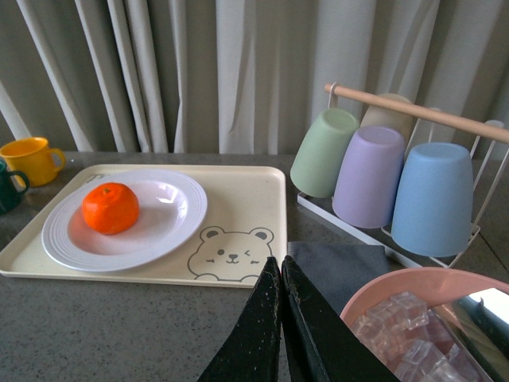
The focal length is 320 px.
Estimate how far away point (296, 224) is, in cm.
46.9
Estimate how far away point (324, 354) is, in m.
0.06
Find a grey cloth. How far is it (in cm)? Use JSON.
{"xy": [338, 268], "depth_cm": 37.3}
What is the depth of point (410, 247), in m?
0.34
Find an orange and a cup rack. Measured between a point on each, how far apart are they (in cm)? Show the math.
Orange: at (110, 207), depth ≈ 42.0 cm
Cup rack: at (491, 130), depth ≈ 32.1 cm
Offset across the image ≈ 44.3 cm
Depth offset = 42.0 - 32.1 = 9.9 cm
Straight-line distance = sqrt(offset across the image^2 + depth offset^2) = sqrt(44.3^2 + 9.9^2) = 45.4 cm
